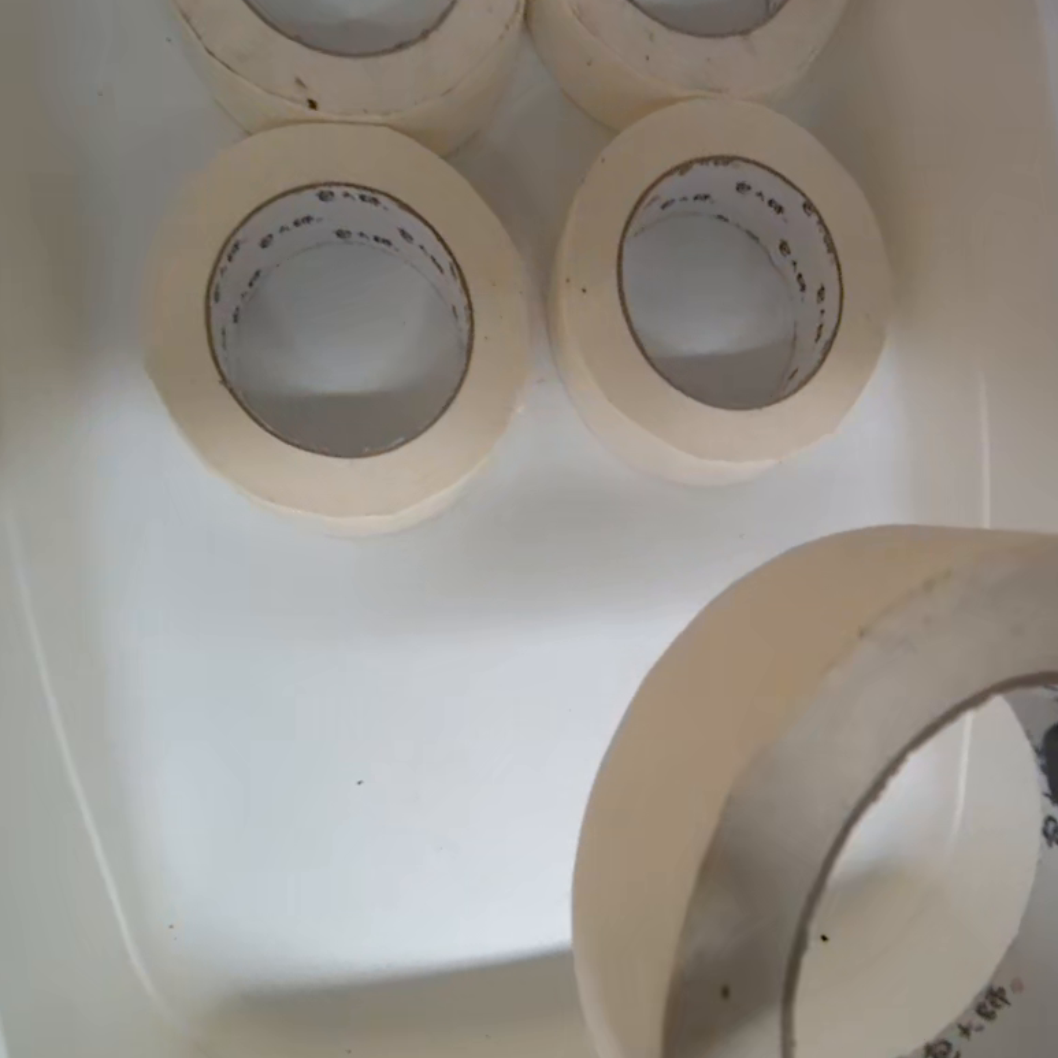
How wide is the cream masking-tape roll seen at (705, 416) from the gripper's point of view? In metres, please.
approx. 0.121 metres
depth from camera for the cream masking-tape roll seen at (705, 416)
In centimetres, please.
approx. 30.4 centimetres
